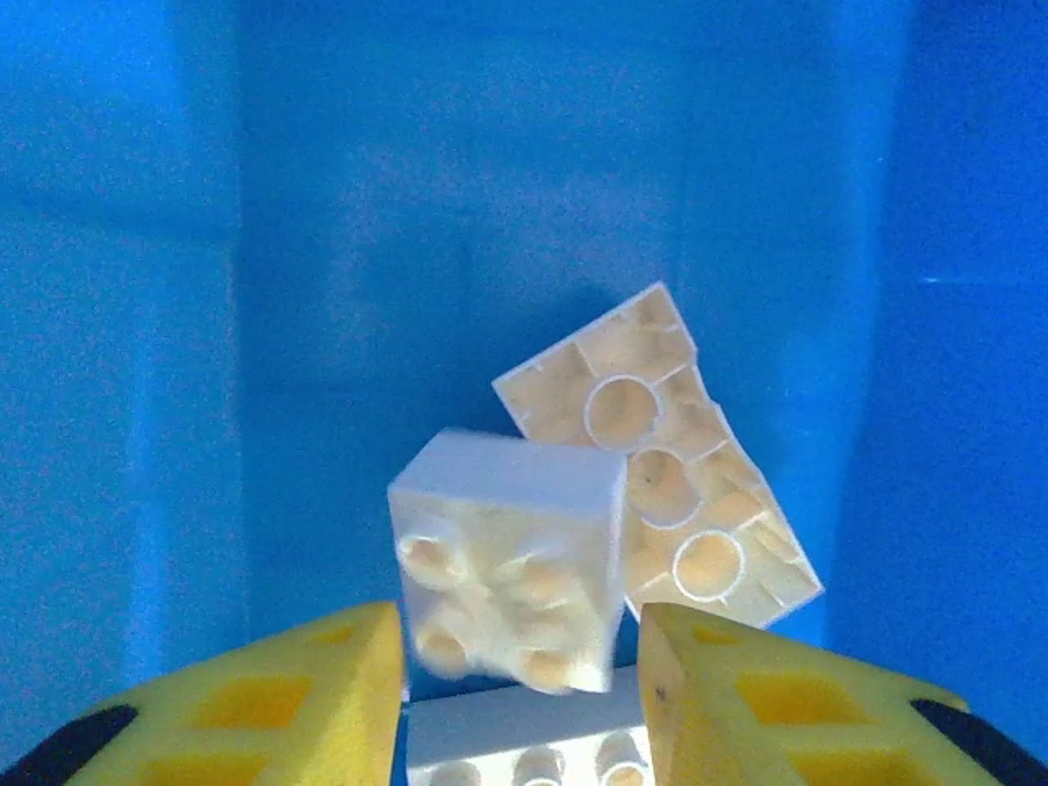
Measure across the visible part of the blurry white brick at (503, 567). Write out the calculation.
Actual size ≈ 3.4 cm
Opposite edges: (489, 673), (521, 439)
Size in the image = √((521 − 489)² + (673 − 439)²) = 236 px
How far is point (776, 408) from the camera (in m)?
0.132
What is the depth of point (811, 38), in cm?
12.0
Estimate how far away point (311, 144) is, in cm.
11.3
